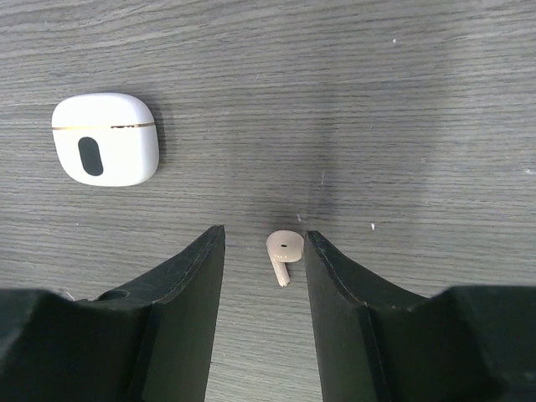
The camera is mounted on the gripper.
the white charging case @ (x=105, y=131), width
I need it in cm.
5.0 centimetres
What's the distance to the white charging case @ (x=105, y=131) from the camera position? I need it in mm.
148 millimetres
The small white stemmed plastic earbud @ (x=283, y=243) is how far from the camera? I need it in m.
0.152 metres
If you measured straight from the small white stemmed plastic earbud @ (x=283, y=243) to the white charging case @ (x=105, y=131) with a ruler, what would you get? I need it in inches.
3.8 inches
